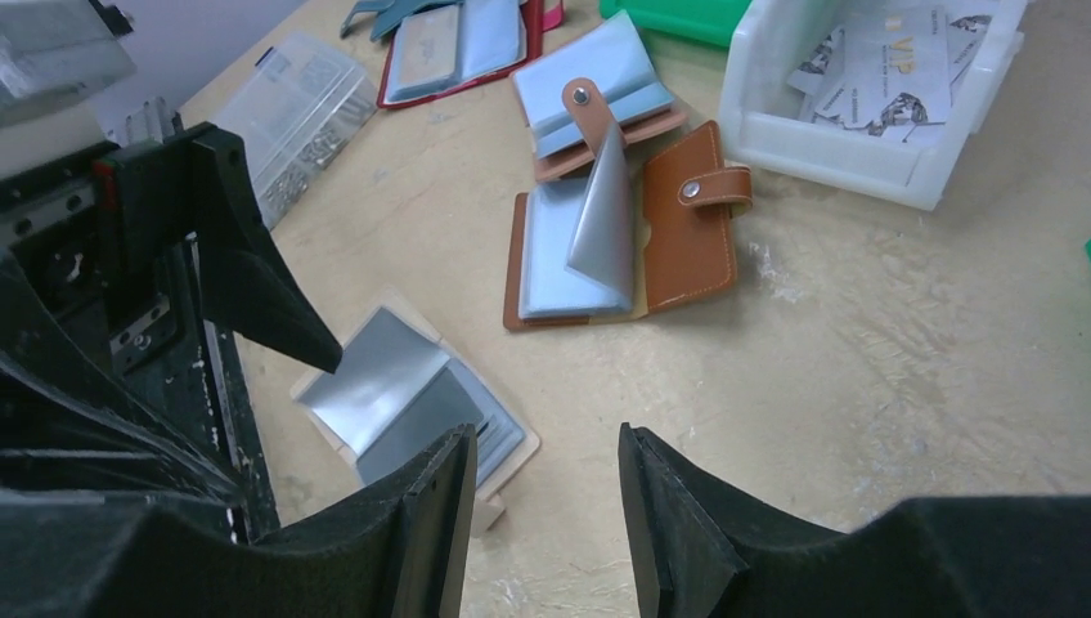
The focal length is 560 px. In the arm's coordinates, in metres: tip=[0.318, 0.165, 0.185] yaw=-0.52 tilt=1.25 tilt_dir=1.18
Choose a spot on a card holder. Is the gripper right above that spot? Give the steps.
Card holder: pixel (695, 192)
Spot straight below the gripper: (667, 531)
Offset right in the image ≈ 0.044 m
Offset up in the image ≈ 0.162 m
Image right, in the arm's axes = (cos(yaw), sin(yaw)) = (cos(-0.52), sin(-0.52)) = (0.868, -0.497)
Image up, in the arm's axes = (-sin(yaw), cos(yaw)) = (0.497, 0.868)
Move = offset right × image right + offset up × image up = 0.044 × (0.868, -0.497) + 0.162 × (0.497, 0.868) = (0.119, 0.119) m
Goal = tip + move = (0.318, 0.165) + (0.119, 0.119) = (0.437, 0.284) m
Length of the move = √(0.119² + 0.119²) = 0.168 m
Lined up (within 0.02 m)? 0.168 ≥ 0.02, so no
